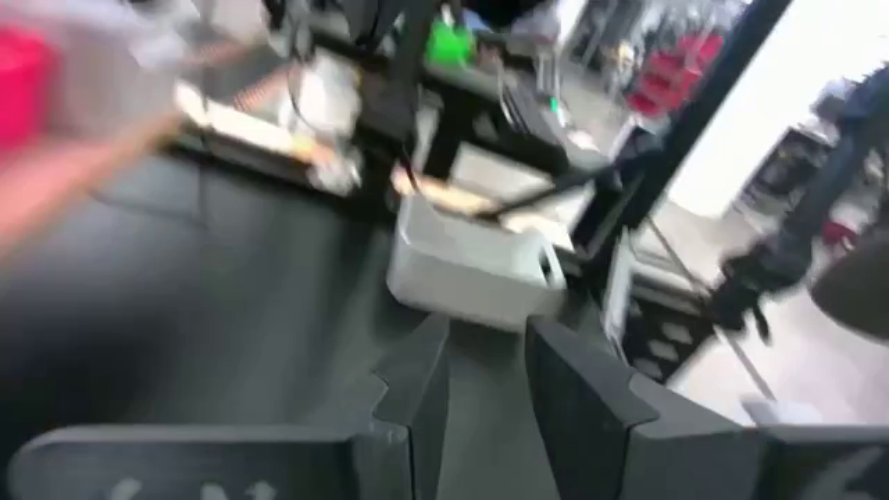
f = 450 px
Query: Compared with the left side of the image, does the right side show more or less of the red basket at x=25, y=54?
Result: Less.
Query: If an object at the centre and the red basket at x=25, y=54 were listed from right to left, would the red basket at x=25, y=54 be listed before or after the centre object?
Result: After.
